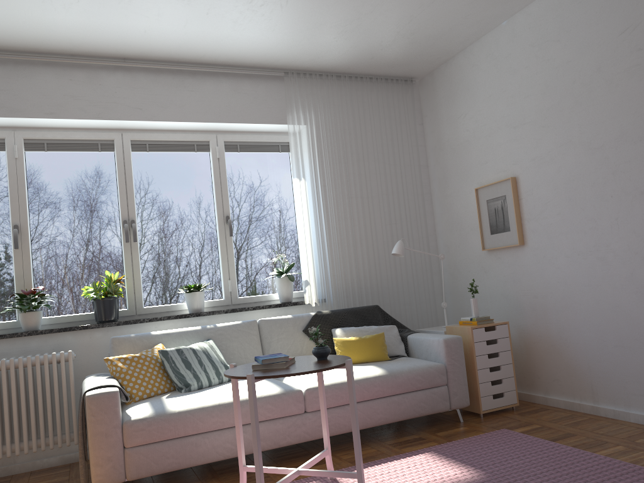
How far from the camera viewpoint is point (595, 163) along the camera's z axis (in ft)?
11.8

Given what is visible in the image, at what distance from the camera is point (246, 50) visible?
4310mm

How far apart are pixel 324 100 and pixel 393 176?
91 centimetres

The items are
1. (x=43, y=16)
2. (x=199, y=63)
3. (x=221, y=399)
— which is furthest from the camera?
(x=199, y=63)

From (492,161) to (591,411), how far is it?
200 centimetres

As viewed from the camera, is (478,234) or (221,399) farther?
(478,234)

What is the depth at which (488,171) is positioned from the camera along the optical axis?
4538mm

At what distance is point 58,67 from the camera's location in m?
4.10

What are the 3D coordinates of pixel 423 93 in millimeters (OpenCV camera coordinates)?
(965, -1500, 5298)

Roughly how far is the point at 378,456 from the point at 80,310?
2478mm

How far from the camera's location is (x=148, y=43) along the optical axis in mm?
4019

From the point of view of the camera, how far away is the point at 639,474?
2.61m

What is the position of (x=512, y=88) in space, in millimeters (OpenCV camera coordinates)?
(1449, -1232, 4233)

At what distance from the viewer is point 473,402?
400cm

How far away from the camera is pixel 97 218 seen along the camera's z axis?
4343 millimetres

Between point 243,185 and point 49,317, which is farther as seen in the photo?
point 243,185

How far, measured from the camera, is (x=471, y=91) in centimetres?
466

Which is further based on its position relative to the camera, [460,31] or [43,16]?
[460,31]

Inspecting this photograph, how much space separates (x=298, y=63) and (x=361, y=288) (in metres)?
1.98

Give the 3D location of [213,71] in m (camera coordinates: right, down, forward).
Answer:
(-0.88, -1.45, 4.50)

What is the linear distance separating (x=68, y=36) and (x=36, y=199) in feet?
3.98

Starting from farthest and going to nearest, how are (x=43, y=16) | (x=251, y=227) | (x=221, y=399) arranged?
(x=251, y=227), (x=43, y=16), (x=221, y=399)

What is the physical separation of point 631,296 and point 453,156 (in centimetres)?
203
